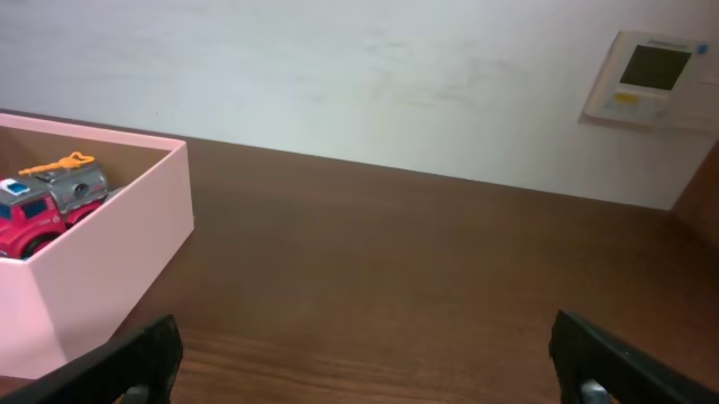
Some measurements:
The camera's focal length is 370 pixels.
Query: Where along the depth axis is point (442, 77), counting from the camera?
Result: 0.551m.
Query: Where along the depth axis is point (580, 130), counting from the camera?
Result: 0.576m.
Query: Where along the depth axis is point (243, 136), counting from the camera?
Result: 0.616m.
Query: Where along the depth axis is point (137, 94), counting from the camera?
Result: 0.592m.
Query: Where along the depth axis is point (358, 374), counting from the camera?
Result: 0.276m.
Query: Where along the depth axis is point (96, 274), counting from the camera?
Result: 0.242m.
